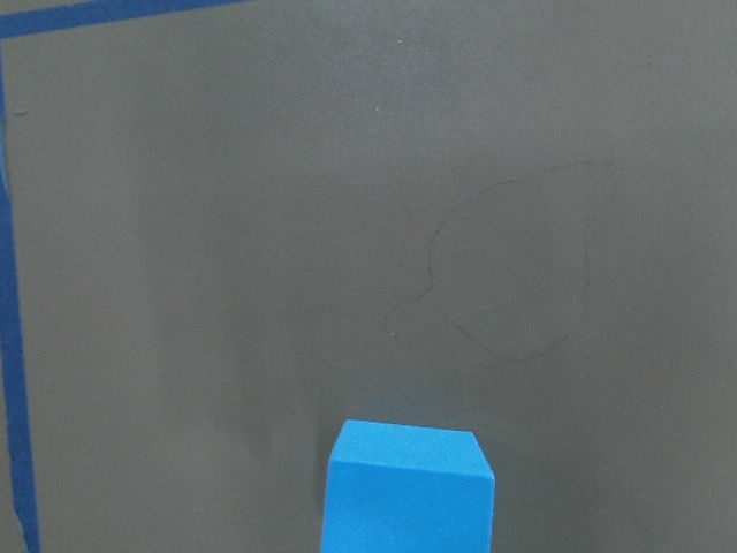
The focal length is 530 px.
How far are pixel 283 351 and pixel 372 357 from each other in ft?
0.118

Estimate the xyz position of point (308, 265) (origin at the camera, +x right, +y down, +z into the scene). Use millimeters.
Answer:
(-25, -4, 215)

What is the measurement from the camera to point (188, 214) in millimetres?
218

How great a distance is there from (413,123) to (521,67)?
0.158 ft

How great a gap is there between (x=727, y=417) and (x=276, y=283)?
0.603 ft

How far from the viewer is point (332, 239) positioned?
21.4 centimetres

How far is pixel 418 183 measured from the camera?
0.213 m

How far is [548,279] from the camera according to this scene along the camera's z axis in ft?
0.688

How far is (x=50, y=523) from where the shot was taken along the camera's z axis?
218 millimetres

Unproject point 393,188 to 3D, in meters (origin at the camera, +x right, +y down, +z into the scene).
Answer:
(0.010, -0.035, 0.214)

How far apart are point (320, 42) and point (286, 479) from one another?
178 millimetres

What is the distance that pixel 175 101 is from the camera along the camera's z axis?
0.219 m

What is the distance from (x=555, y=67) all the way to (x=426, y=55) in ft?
0.169

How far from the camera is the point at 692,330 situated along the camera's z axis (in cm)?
20.7

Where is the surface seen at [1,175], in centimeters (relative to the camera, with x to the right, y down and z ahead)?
(-15.4, -4.1, 22.2)

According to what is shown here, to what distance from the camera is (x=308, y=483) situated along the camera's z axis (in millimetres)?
213

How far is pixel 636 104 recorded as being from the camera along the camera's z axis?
0.210 meters

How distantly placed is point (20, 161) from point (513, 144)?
204 millimetres
